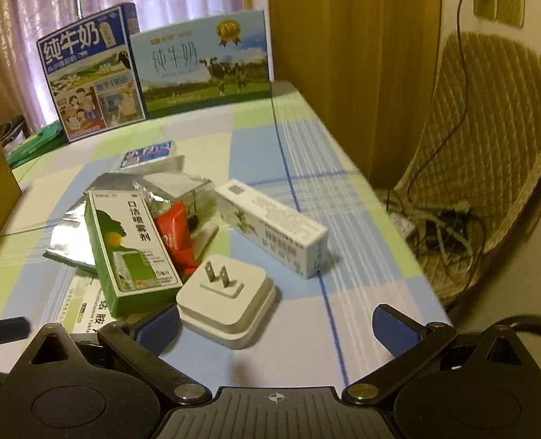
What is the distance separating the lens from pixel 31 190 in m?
0.444

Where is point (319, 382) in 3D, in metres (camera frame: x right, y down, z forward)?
(0.032, 0.109, 0.174)

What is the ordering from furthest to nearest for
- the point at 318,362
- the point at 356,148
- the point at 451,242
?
the point at 356,148 → the point at 451,242 → the point at 318,362

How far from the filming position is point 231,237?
0.296m

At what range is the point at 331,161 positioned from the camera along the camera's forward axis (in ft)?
1.275

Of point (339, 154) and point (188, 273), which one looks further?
point (339, 154)

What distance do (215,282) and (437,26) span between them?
0.912 m

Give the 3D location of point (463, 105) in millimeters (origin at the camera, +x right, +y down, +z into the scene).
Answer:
(471, -289, 573)

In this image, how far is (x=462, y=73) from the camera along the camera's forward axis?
1.801 feet

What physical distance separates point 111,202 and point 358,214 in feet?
0.804

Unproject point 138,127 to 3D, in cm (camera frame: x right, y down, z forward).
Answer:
(-28.6, -20.1, 57.3)

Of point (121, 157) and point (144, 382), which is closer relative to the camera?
point (144, 382)

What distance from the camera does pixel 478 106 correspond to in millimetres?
524

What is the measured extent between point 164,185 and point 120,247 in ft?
0.350

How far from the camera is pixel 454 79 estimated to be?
583 millimetres

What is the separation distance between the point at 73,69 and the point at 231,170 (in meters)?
0.468

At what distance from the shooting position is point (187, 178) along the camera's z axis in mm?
324

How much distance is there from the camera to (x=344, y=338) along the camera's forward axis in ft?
0.653

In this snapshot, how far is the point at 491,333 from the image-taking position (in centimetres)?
6.6

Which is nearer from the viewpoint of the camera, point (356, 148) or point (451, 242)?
point (451, 242)

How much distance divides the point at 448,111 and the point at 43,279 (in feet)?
2.933

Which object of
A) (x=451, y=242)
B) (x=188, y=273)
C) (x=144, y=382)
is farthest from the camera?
(x=451, y=242)

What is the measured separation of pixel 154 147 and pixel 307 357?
14.12 inches
